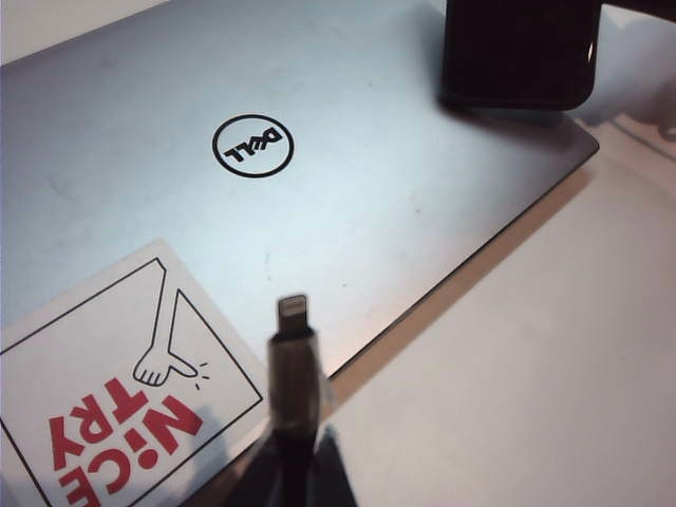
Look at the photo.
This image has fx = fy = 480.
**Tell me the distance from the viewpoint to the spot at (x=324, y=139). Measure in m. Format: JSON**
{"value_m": 0.251}

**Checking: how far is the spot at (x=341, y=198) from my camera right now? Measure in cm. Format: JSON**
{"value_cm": 23.6}

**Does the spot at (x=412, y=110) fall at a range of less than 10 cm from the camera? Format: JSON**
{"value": false}

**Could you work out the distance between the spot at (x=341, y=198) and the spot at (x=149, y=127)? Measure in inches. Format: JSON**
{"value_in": 4.0}

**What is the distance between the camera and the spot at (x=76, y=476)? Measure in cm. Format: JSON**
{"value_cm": 16.7}

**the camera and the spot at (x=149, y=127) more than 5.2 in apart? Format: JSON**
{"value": true}

